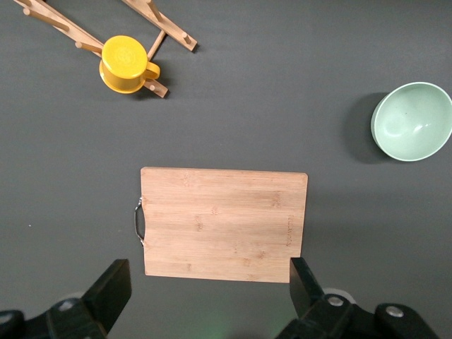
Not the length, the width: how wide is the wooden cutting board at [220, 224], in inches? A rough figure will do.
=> 13 in.
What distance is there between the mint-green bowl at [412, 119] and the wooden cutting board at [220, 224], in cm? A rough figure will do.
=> 42 cm.
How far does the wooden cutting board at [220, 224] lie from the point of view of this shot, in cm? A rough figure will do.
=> 56 cm.
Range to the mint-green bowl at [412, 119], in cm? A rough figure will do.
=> 51 cm.
